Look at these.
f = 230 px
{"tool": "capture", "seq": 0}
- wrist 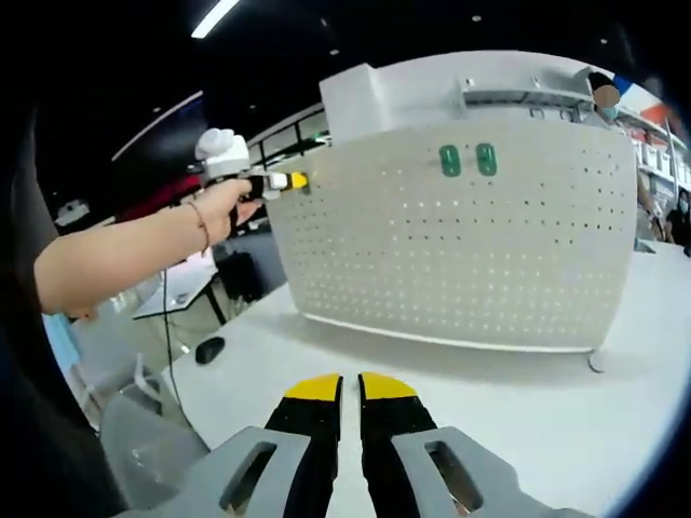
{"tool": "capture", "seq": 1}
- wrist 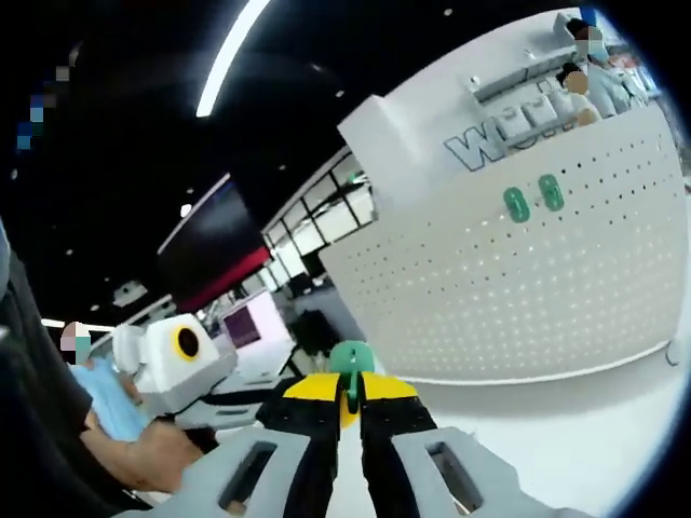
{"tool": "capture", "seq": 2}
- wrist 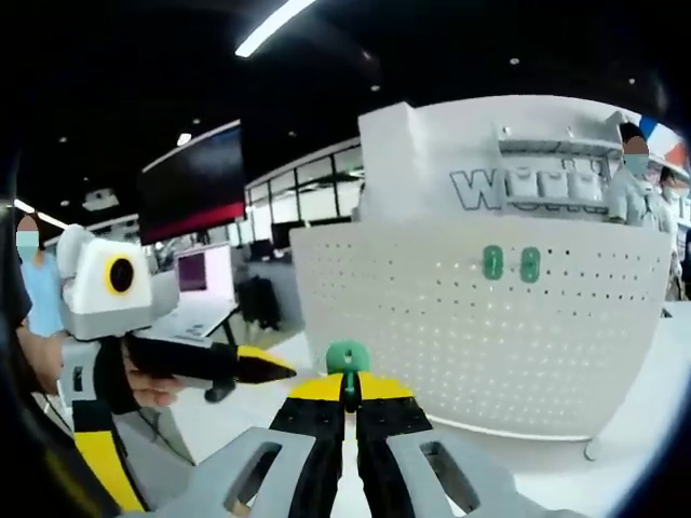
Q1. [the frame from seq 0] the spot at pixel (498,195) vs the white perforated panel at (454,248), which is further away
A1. The white perforated panel at (454,248).

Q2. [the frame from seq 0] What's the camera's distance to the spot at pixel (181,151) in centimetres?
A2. About 52.9 cm.

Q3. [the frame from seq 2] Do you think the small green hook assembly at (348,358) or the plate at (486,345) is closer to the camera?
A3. The small green hook assembly.

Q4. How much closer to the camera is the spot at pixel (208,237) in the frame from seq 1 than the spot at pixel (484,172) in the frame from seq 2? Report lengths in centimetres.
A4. 140.7 cm.

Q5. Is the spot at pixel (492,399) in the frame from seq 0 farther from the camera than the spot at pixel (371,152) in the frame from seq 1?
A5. No.

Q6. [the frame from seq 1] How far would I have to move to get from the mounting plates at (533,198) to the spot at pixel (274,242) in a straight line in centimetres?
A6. About 588.8 cm.

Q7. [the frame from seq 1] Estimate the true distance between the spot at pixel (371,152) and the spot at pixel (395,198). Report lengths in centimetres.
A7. About 65.5 cm.

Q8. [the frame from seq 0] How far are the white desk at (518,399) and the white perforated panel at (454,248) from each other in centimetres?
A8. About 25.6 cm.

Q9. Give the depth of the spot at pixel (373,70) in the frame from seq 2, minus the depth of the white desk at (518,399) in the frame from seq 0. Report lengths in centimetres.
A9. 147.0 cm.

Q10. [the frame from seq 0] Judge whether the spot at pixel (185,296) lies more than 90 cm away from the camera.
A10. No.

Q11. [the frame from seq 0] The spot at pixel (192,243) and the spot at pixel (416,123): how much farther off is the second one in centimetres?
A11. About 201.8 cm.

